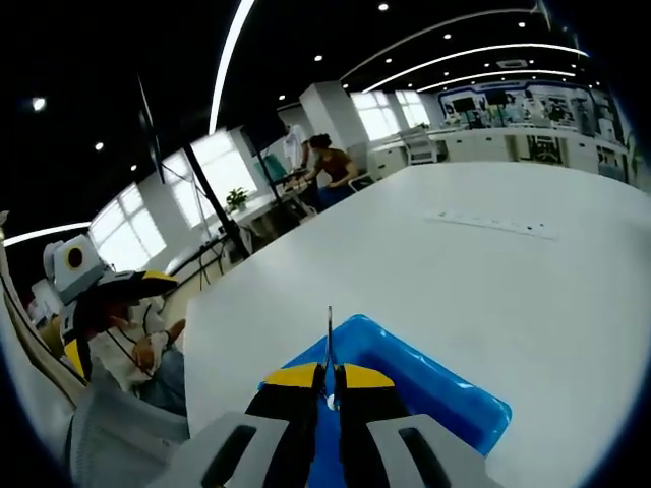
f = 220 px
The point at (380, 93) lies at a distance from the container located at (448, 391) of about 574.1cm.
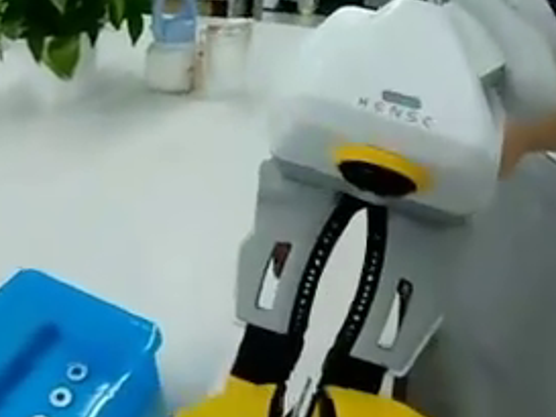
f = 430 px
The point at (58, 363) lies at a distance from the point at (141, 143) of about 37.0cm.
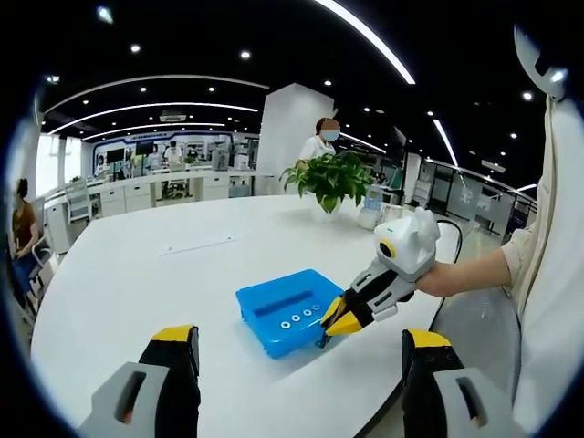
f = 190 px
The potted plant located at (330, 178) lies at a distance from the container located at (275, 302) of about 53.2cm.
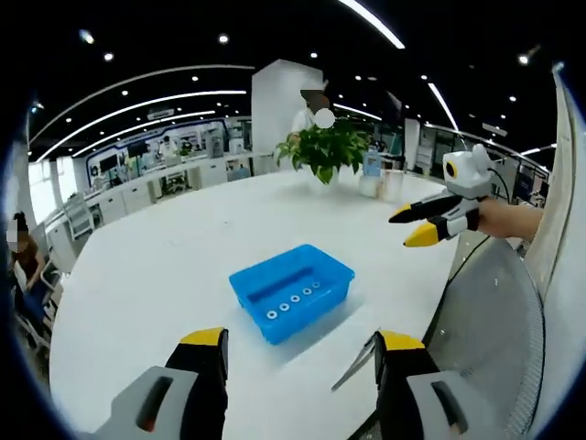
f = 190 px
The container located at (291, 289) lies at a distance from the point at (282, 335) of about 10.5cm.
